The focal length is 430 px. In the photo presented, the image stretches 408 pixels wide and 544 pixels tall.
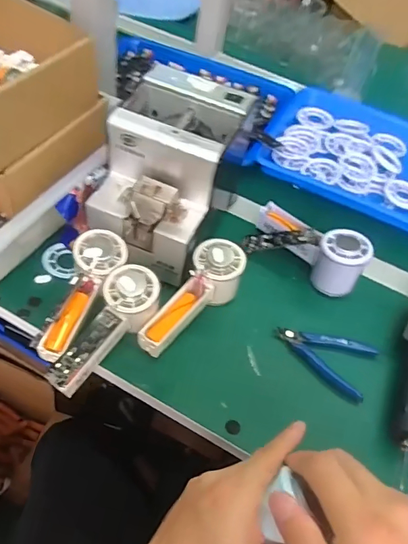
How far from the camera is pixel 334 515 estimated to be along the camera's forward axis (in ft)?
0.811

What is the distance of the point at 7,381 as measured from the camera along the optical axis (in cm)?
94.3

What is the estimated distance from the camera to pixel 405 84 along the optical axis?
109.6 cm

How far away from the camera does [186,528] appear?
10.16 inches

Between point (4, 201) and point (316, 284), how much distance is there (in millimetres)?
376

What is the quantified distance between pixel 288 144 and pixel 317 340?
0.369 metres

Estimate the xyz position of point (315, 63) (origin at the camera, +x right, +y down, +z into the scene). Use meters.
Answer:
(0.201, -0.368, 0.922)

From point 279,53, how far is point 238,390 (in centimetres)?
73.3

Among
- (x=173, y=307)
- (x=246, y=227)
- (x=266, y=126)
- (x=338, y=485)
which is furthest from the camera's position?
(x=266, y=126)

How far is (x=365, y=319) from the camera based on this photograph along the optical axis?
539 millimetres

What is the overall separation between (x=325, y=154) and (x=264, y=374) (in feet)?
1.360

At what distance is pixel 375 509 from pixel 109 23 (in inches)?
23.63

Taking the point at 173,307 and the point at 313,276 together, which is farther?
the point at 313,276

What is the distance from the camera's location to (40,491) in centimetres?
54.5

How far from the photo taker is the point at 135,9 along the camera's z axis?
39.58 inches

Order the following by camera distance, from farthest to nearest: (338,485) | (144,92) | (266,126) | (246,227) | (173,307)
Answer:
(266,126), (246,227), (144,92), (173,307), (338,485)

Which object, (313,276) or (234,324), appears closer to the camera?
(234,324)

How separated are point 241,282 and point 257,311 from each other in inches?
1.87

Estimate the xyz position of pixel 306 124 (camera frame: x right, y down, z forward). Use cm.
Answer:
(16.7, -23.3, 80.8)

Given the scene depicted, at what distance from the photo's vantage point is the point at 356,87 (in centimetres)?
87.5

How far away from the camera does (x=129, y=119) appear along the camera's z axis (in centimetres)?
47.6

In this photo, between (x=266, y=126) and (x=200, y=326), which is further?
(x=266, y=126)

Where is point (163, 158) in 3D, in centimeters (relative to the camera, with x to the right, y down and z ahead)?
(-4.4, -11.1, 48.3)
